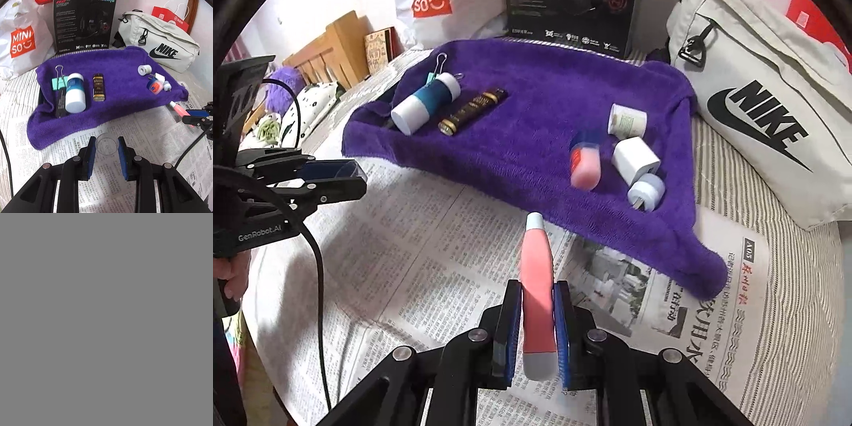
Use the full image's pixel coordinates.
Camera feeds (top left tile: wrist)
Point (179, 103) to the white charger near (159, 77), how far? [cm] No need to be exact. Best guess: 9 cm.
What's the distance to the dark box near (61, 103) from the camera position? [cm] No need to be exact. Its depth is about 17 cm.
is the blue label near (75, 84) behind the white roll near (144, 69) depth-wise
Answer yes or no. no
Determine whether the purple towel near (121, 79) or point (143, 145) is closer to the camera. point (143, 145)
